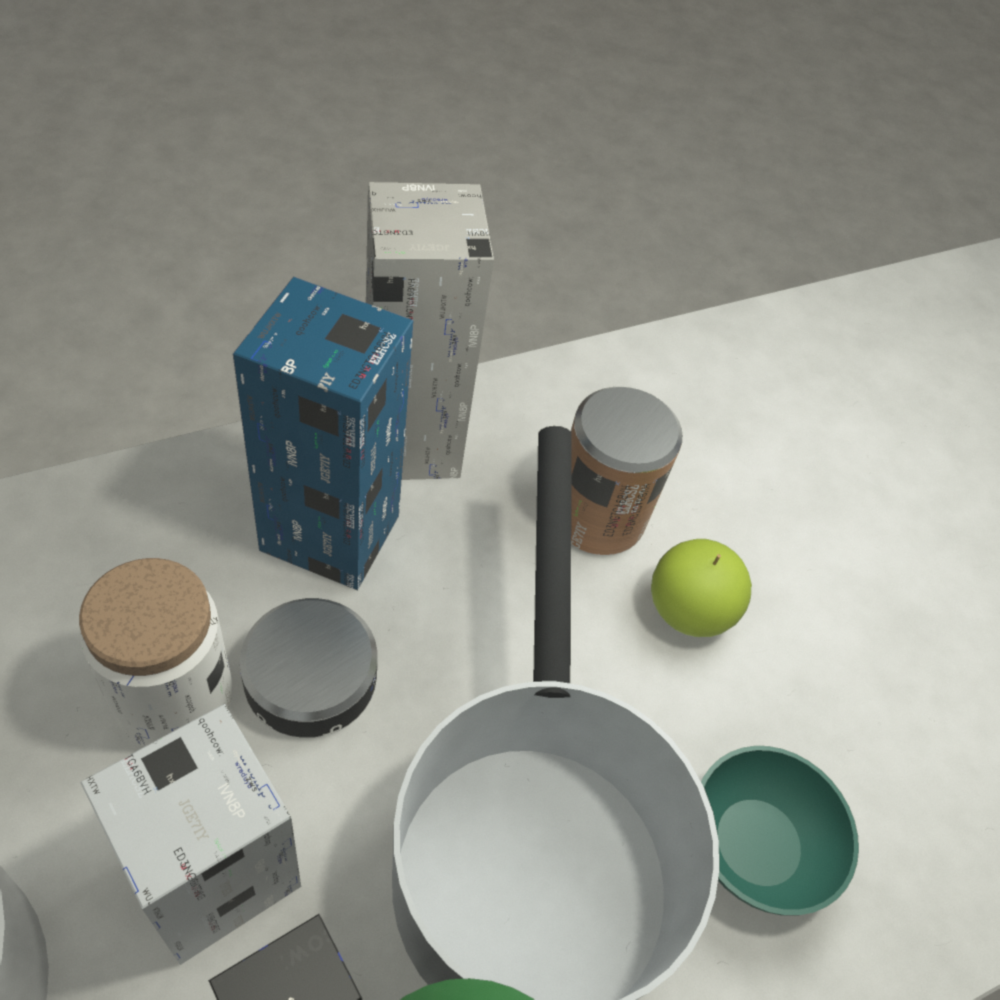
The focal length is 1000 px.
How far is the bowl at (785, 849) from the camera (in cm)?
57.6
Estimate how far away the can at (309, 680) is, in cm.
63.3
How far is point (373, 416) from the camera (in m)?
0.563
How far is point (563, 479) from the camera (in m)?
0.620
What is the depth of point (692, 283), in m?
1.902
